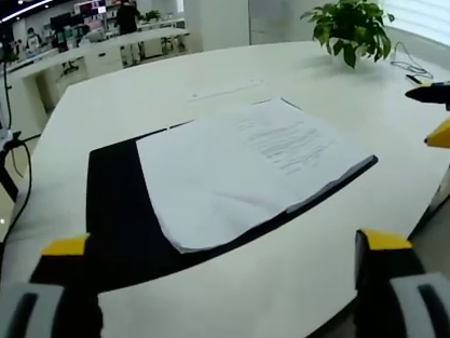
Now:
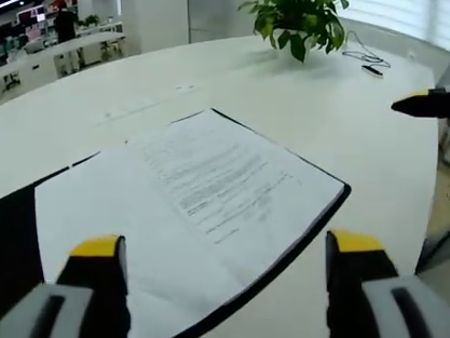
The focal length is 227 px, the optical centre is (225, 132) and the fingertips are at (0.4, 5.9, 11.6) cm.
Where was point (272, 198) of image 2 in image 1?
[322, 155]
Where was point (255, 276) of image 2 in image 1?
[309, 195]
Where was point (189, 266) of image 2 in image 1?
[266, 186]
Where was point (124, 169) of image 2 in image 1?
[217, 130]
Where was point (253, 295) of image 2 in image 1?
[307, 208]
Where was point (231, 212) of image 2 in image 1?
[295, 159]
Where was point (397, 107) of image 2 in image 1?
[409, 95]
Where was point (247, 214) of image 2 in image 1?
[306, 162]
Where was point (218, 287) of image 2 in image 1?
[283, 199]
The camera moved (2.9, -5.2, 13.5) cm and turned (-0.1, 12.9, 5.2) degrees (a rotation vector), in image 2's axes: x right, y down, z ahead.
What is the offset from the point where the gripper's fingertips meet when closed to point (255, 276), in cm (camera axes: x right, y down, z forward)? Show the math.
In image 1: (309, 195)
Lens distortion: too large to triangulate
Depth by eye ≈ 17.4 cm
Right of the camera ≈ 2.6 cm
Down from the camera ≈ 13.1 cm
From the fingertips = (right, down, depth) − fingertips = (2.6, 13.1, 17.4) − (0.4, 5.9, 11.6) = (2.2, 7.2, 5.8) cm
Between the fingers? no
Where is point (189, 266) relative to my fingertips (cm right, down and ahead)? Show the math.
In image 1: (266, 186)
Lens distortion: too large to triangulate
Depth by eye ≈ 18.6 cm
Right of the camera ≈ -3.5 cm
Down from the camera ≈ 12.6 cm
From the fingertips = (right, down, depth) − fingertips = (-3.5, 12.6, 18.6) − (0.4, 5.9, 11.6) = (-3.9, 6.7, 7.0) cm
Between the fingers? no
